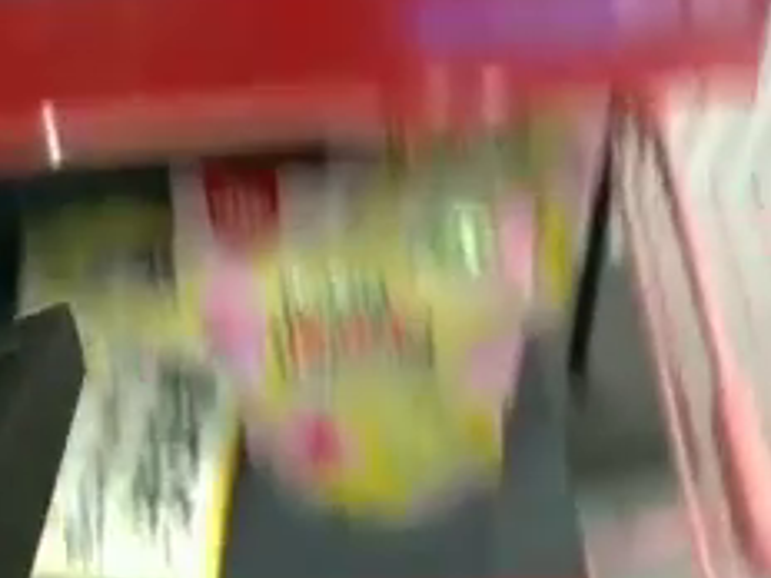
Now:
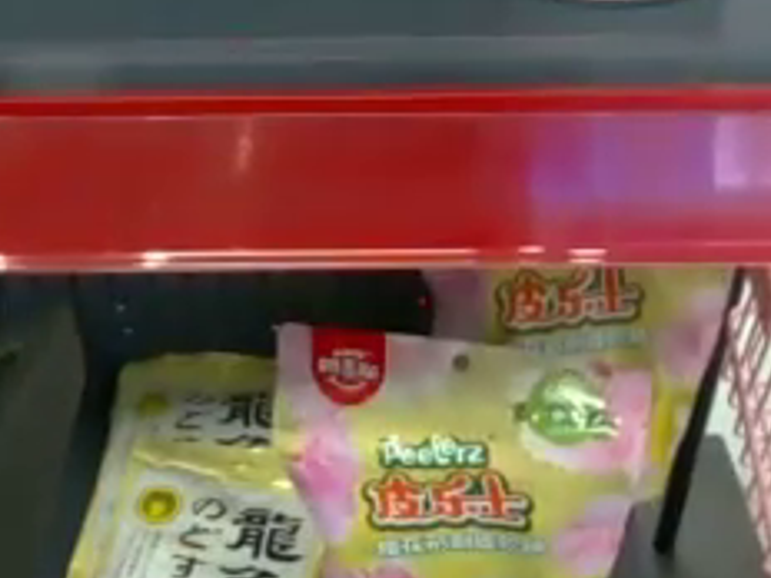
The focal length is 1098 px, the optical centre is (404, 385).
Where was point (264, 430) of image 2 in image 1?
[168, 279]
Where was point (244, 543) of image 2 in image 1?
[162, 386]
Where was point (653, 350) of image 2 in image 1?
[541, 175]
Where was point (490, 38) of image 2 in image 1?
out of view
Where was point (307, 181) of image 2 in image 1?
[180, 50]
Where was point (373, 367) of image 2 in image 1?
[268, 213]
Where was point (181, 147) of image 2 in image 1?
[54, 26]
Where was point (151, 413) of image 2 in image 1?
[57, 273]
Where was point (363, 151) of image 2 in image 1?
[231, 18]
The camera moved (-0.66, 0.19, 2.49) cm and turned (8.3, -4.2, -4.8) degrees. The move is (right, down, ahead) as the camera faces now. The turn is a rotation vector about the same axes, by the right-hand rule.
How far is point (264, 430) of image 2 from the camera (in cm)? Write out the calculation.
Same point in image 1: (168, 279)
Lens distortion: small
With the camera's turn undone = (168, 279) rotated by (-8.3, 4.2, 4.8) degrees = (255, 423)
Disparity in x = 255 - 264 = -9 px, too small to triangulate
Depth ≈ 67.8 cm
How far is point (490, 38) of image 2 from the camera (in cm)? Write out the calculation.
Same point in image 1: out of view, so can't triangulate
Depth ≈ 24.5 cm
